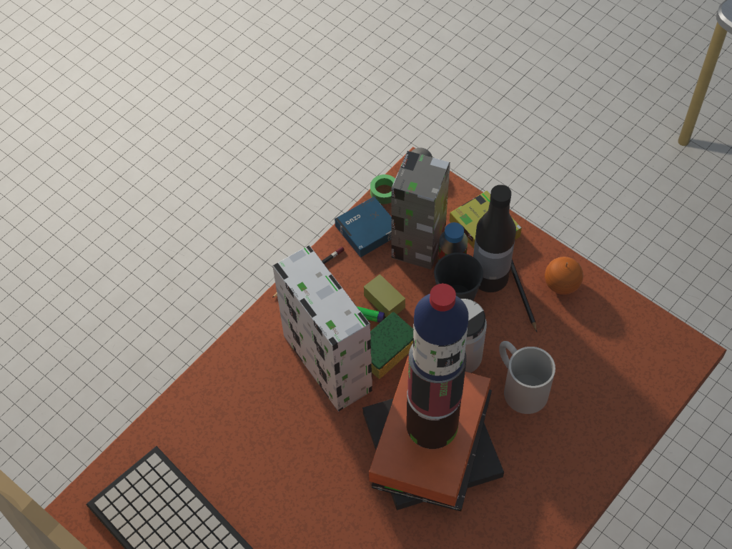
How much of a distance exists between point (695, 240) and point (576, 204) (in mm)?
296

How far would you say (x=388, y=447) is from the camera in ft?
5.573

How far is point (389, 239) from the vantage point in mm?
1956

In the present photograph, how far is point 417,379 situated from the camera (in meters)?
1.527

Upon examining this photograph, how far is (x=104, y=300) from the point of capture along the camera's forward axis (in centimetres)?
280.8

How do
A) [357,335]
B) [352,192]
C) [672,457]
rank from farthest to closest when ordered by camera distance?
[352,192]
[672,457]
[357,335]

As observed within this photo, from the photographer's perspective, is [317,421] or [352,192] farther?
[352,192]

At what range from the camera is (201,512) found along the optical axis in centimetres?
170.5

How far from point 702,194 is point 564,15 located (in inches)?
26.09

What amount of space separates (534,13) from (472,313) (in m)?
1.722

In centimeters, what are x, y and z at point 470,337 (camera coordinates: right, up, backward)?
(15.2, -9.2, -173.0)

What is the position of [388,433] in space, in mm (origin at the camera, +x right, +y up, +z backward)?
(32, -227, -1710)

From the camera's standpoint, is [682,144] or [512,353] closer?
[512,353]

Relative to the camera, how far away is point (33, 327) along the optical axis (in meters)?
2.775

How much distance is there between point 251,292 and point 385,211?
3.000ft

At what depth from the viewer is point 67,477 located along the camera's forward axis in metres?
2.579

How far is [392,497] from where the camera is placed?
1.720m

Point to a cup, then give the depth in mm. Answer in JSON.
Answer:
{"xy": [460, 274], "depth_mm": 1888}
